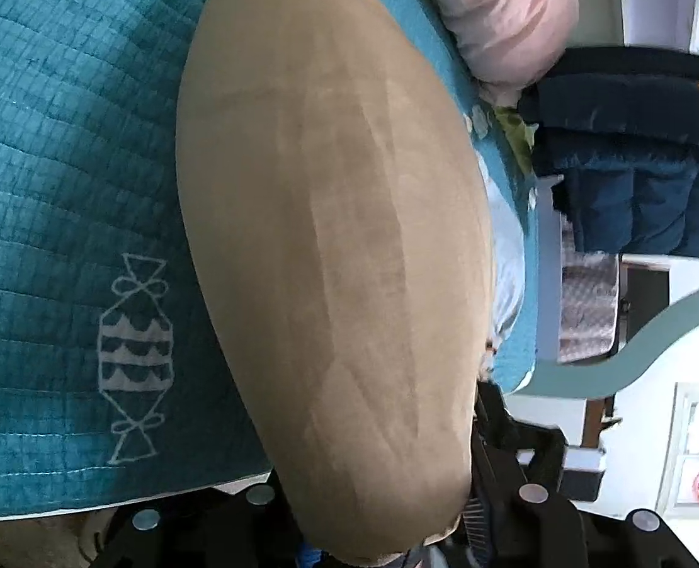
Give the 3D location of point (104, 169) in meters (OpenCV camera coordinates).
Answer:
(-0.106, -0.052, 0.138)

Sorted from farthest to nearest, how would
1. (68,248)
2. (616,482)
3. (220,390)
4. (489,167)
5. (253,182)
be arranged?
1. (616,482)
2. (489,167)
3. (220,390)
4. (68,248)
5. (253,182)

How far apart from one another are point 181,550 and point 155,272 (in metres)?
0.128

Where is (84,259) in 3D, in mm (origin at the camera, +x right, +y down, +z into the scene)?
(-110, -14, 133)

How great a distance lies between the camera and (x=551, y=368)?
91.6 centimetres

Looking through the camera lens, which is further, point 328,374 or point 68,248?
point 68,248

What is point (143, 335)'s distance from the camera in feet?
0.514

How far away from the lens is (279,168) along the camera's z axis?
8.8 centimetres

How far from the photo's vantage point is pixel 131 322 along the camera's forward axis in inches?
5.97

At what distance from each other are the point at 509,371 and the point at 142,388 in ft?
2.404

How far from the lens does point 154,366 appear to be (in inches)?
6.28

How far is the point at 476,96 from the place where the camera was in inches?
23.07

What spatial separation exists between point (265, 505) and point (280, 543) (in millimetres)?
11

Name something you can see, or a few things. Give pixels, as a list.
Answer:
- teal quilted bedspread (19, 171)

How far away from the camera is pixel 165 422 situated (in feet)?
0.529

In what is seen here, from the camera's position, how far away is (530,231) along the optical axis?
98.7 cm

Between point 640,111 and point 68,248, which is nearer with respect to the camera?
point 68,248

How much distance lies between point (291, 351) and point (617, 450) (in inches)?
100.27
